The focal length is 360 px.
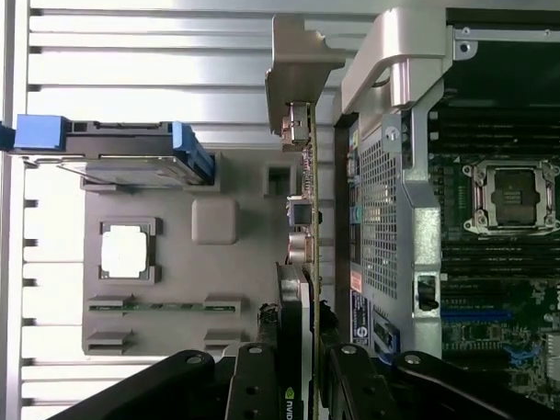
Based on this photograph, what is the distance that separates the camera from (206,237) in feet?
0.741

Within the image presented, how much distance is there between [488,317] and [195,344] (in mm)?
291

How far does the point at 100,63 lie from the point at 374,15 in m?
0.295

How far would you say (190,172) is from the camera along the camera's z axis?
0.269 metres

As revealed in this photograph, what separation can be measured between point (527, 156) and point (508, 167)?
23mm

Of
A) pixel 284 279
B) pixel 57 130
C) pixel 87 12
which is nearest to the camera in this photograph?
pixel 284 279

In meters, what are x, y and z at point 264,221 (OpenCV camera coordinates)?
(-0.016, 0.011, 0.366)

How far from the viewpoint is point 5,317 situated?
14.16 inches

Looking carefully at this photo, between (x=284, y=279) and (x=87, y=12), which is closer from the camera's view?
(x=284, y=279)

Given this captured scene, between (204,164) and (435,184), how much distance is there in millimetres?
227

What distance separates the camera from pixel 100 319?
355 millimetres

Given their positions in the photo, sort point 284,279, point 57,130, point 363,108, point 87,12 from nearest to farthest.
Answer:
point 284,279
point 57,130
point 363,108
point 87,12

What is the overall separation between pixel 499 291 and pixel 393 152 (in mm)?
232

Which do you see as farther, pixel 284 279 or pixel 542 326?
pixel 542 326

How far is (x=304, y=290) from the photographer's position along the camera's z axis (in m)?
0.135

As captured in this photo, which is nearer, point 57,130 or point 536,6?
point 57,130

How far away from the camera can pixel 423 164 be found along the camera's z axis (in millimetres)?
225

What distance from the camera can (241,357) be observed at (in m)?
0.102

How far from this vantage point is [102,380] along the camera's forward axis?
36.0 centimetres

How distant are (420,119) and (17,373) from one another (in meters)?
0.436

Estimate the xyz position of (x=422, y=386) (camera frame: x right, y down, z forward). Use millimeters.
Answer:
(37, 46, 93)

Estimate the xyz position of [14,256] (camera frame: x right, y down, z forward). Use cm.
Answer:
(-27.0, 4.8, 36.2)

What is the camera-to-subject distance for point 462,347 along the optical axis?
355 mm
